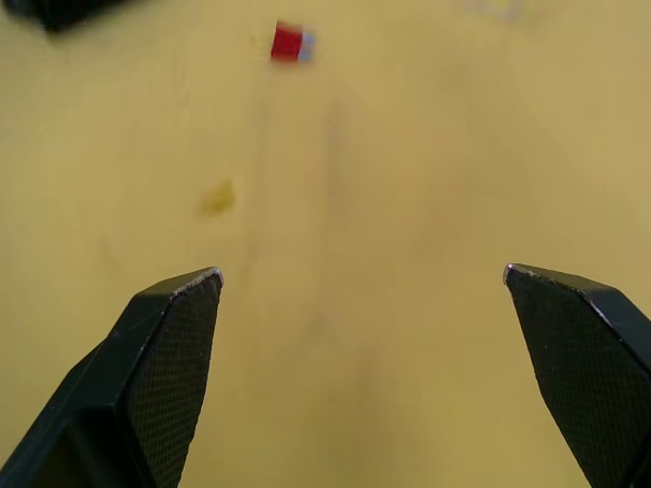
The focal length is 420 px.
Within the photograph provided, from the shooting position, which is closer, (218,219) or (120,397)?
(120,397)

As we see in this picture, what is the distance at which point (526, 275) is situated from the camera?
93 mm

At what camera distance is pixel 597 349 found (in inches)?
2.69

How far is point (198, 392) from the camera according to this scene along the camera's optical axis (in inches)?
3.34

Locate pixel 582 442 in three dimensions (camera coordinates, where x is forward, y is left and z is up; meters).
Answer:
(0.073, -0.045, -0.035)

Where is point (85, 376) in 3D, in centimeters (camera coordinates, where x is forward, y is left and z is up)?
(6.1, 3.5, -1.9)

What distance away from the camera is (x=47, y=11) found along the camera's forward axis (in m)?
0.211

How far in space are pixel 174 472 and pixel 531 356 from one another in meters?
0.076

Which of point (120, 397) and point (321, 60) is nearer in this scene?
point (120, 397)

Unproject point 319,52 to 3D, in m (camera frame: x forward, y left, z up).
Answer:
(0.214, 0.003, 0.097)

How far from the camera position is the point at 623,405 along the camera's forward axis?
63 mm

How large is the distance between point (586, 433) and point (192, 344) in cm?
7.3

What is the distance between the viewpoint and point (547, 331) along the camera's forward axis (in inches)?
3.32

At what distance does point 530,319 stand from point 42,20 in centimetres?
26.0

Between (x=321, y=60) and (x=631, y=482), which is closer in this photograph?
(x=631, y=482)

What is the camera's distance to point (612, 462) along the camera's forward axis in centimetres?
6.5

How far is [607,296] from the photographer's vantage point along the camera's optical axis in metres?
0.072

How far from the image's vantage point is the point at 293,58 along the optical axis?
0.212 meters

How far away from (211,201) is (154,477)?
0.430 feet

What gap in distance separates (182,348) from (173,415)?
0.037ft
